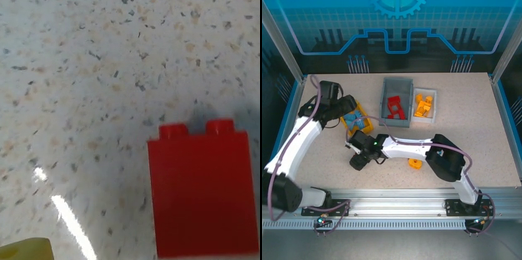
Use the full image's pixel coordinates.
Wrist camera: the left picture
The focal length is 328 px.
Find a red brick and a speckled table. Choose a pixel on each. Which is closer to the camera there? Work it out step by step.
Red brick: pixel (204, 191), depth ≈ 10.3 cm
Speckled table: pixel (24, 54), depth ≈ 14.4 cm
Comparison: 10.3 < 14.4
Answer: red brick
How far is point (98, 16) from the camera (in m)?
0.141
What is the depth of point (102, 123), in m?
0.138
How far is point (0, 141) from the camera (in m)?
0.143
